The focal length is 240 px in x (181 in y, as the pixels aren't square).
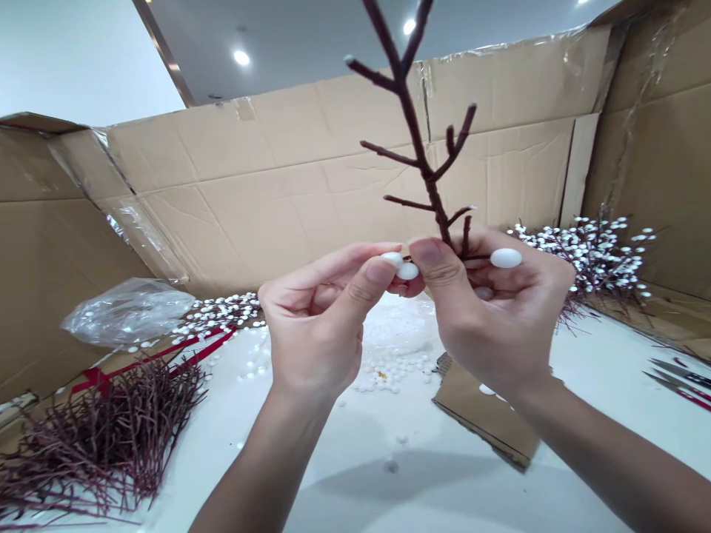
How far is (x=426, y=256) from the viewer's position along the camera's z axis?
102 millimetres

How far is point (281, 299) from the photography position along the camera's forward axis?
12.6 centimetres

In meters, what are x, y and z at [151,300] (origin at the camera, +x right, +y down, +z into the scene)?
(-0.492, 0.109, 0.595)

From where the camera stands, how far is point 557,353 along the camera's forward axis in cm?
34.9

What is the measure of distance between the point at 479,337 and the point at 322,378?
0.244 ft

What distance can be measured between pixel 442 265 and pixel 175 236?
0.755 metres

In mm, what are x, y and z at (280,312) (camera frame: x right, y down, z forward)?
(-38, 31, 123)

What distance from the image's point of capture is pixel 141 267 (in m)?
0.691

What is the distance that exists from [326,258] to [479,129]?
60.6cm

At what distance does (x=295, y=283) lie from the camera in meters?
0.122

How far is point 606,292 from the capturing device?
1.527ft

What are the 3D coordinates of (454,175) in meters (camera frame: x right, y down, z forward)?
(0.233, -0.284, 0.551)

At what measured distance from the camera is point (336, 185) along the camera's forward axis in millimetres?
565

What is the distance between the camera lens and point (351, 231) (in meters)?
0.627

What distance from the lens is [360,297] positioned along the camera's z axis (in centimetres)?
10.8
